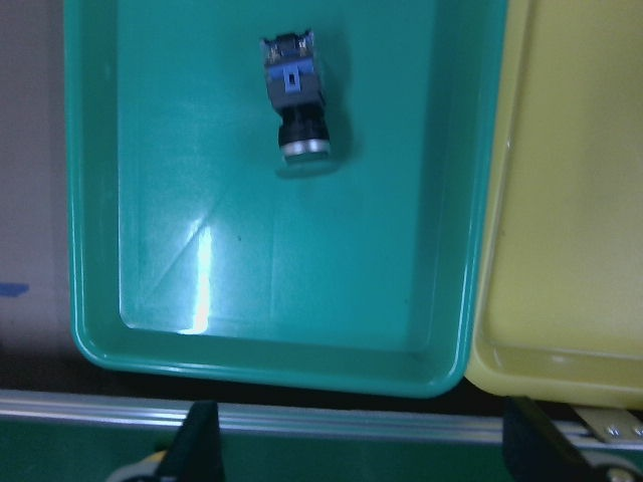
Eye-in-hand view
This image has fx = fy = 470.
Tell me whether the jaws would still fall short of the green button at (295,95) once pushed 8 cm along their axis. Yep.
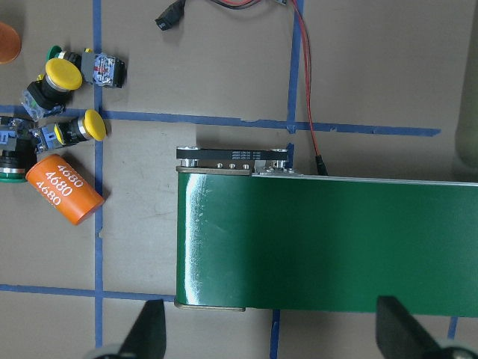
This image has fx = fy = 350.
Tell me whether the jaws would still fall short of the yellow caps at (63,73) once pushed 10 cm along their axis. Yep.
